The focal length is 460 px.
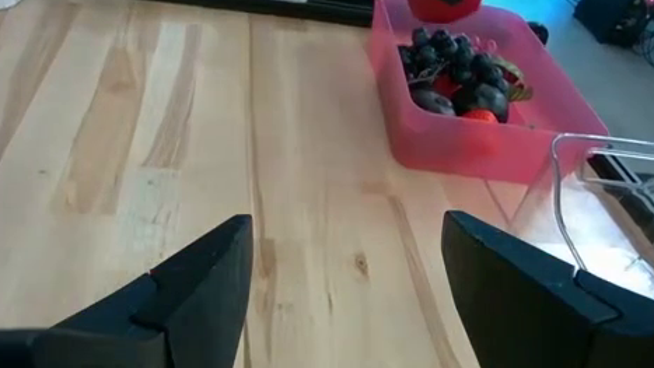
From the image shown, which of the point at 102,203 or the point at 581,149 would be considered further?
the point at 581,149

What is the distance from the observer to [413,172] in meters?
0.413

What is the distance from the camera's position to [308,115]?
44.0 cm

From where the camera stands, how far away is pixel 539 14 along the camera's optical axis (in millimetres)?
3240

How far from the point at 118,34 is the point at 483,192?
0.401 metres

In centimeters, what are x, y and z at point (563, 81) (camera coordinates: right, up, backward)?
(24.4, 10.5, -47.0)

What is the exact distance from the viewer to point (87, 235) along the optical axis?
29.7 centimetres

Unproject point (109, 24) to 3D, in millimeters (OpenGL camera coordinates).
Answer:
(-234, 172, -476)

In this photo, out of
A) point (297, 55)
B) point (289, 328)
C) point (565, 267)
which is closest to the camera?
point (565, 267)

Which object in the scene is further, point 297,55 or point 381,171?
point 297,55

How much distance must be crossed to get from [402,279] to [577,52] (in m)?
3.134

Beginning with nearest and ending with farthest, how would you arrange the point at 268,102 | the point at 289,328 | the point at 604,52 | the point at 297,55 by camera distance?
1. the point at 289,328
2. the point at 268,102
3. the point at 297,55
4. the point at 604,52

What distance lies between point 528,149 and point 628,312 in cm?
36.4

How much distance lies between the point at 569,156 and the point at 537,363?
323 mm

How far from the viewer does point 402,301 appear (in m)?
0.317

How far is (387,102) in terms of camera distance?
449mm

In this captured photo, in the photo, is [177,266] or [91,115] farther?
[91,115]

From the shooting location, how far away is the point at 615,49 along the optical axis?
3073 millimetres

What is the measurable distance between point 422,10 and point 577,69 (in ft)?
9.132

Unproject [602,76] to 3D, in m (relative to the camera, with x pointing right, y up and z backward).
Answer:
(1.641, 0.643, -2.717)

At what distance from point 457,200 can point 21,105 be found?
0.374 metres

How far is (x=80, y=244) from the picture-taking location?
29.2 centimetres

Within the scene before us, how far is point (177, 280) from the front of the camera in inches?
2.87
